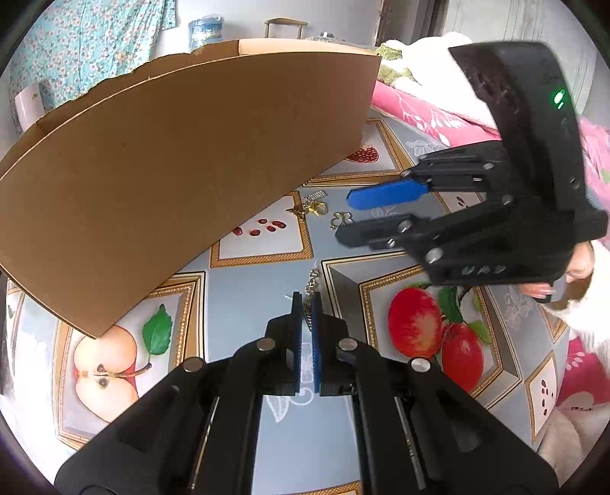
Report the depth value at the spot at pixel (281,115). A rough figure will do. 5 in
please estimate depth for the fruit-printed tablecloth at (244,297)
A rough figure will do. 5 in
